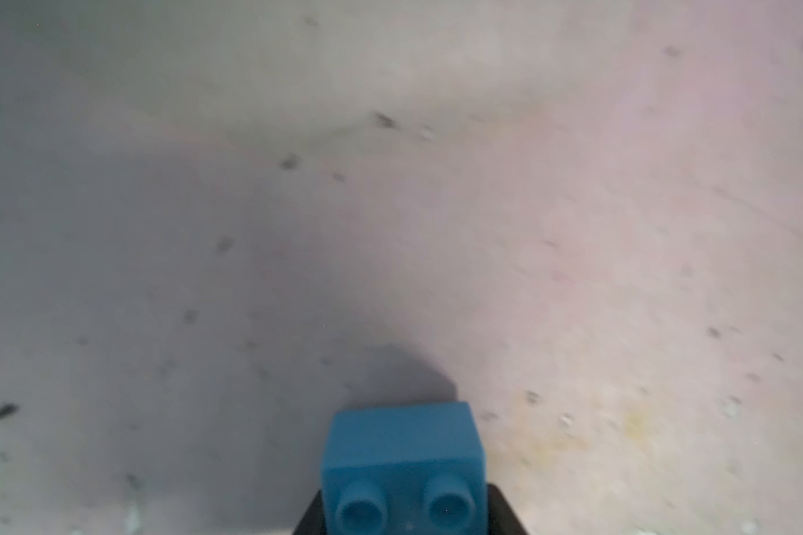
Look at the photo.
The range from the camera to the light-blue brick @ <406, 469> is 7.3 centimeters.
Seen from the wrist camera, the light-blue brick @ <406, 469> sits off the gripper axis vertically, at 2.4 centimeters up.
